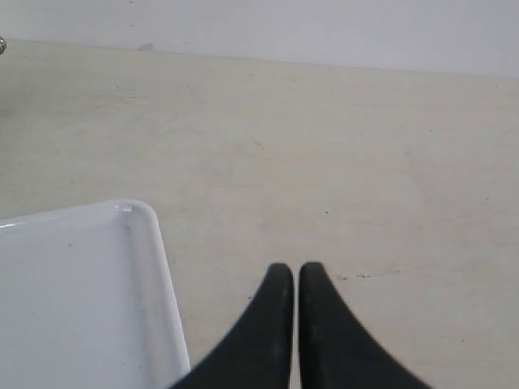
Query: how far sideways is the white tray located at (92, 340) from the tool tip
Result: For the white tray located at (92, 340): 5 in to the left.
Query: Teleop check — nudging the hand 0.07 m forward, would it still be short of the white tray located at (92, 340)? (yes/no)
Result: Yes.
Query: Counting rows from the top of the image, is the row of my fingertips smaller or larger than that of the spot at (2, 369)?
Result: The row number is smaller for the fingertips.
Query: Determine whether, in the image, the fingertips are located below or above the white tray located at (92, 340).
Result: In the image, the fingertips are above the white tray located at (92, 340).
